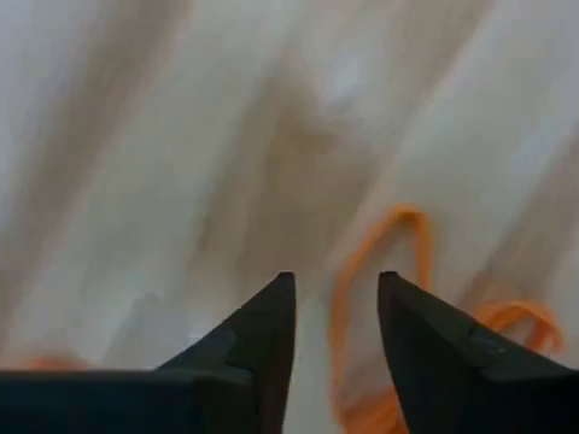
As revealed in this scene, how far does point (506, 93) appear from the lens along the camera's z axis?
0.110 meters

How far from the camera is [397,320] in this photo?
8.7 centimetres

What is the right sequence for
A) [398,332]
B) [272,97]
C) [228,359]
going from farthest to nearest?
[272,97] → [398,332] → [228,359]

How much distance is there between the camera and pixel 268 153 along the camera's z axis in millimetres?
111

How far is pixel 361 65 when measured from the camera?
106 millimetres

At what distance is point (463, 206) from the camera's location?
0.118m

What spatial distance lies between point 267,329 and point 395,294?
33mm

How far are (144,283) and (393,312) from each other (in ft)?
0.241

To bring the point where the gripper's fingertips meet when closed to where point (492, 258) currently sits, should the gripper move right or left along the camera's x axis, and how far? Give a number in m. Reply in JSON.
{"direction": "right", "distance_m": 0.051}

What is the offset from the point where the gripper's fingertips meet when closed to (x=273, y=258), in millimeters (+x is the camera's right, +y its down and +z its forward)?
(-19, -8, 9)

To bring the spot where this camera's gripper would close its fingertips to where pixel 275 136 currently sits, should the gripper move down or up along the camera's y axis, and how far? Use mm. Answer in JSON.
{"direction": "up", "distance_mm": 43}

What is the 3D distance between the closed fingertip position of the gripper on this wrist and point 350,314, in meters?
0.020

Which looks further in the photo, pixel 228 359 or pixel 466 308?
pixel 466 308

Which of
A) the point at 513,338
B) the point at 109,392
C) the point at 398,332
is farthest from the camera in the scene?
the point at 513,338

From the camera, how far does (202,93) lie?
10.6 cm

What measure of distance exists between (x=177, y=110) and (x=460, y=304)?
105 millimetres

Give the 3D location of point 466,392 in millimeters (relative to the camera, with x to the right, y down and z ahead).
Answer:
(27, 27, 59)

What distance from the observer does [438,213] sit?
0.118 meters

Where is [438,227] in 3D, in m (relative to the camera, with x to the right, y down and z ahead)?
(0.046, 0.003, 0.119)

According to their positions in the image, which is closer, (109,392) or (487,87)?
(109,392)

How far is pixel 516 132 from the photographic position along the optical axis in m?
0.113

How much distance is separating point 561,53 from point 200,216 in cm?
11.3

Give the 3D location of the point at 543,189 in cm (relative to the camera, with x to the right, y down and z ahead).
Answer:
(7.9, -0.8, 11.8)

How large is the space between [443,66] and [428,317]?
0.071 m

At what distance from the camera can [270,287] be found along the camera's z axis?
0.310ft

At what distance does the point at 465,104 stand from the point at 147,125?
0.293ft

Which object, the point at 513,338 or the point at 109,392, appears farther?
the point at 513,338
